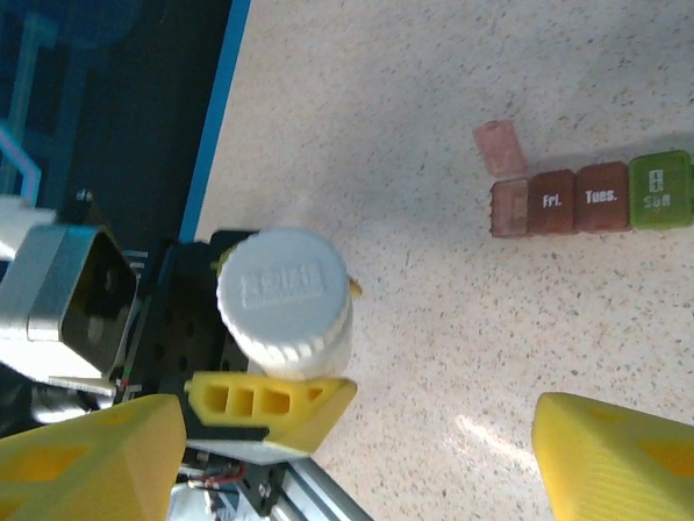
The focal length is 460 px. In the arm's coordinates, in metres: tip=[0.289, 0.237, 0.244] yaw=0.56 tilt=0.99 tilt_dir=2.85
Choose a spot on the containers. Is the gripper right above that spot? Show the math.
Containers: pixel (592, 198)
Going straight down, the gripper lands at: (652, 370)
Offset right in the image ≈ -0.012 m
Offset up in the image ≈ 0.099 m
Image right, in the arm's axes = (cos(yaw), sin(yaw)) = (cos(0.56), sin(0.56)) = (0.847, 0.531)
Image up, in the arm's axes = (-sin(yaw), cos(yaw)) = (-0.531, 0.847)
Move = offset right * image right + offset up * image up = -0.012 * (0.847, 0.531) + 0.099 * (-0.531, 0.847) = (-0.063, 0.077) m
Goal = tip + move = (0.289, 0.237) + (-0.063, 0.077) = (0.226, 0.314) m
Length of the move = sqrt((-0.063)^2 + 0.077^2) = 0.099 m
Lined up (within 0.02 m)? 0.099 >= 0.02, so no
